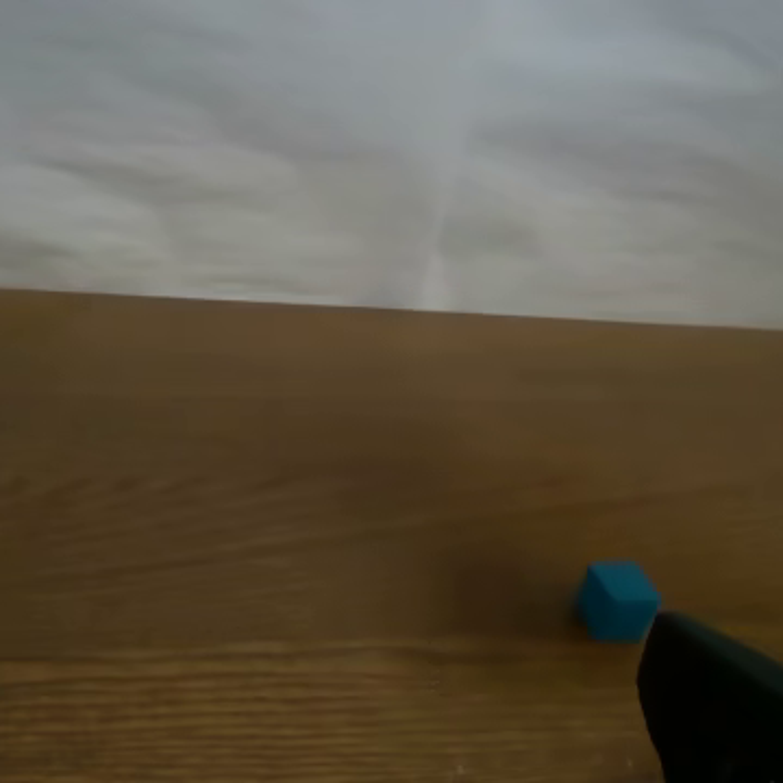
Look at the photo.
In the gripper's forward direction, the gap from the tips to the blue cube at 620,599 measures 7.6 inches.
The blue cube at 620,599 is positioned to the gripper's right.
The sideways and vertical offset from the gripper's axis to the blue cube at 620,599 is 5.6 inches right and 6.4 inches down.
